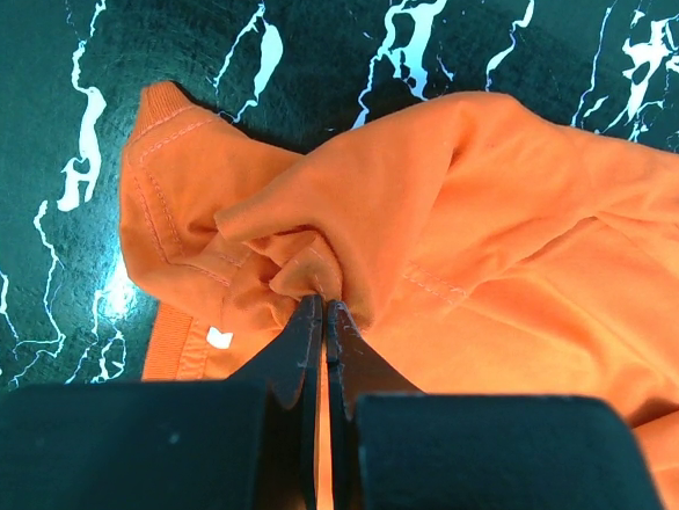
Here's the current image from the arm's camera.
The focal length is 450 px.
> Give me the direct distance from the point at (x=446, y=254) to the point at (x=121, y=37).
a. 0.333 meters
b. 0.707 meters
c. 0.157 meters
c.
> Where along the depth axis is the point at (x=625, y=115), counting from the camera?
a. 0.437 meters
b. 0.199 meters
b.
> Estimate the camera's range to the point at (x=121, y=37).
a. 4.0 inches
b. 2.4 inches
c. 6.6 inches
c.
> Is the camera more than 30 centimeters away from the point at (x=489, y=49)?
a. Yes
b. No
b.
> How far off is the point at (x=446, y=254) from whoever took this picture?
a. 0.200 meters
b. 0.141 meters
a.
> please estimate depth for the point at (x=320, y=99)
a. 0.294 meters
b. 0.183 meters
b.
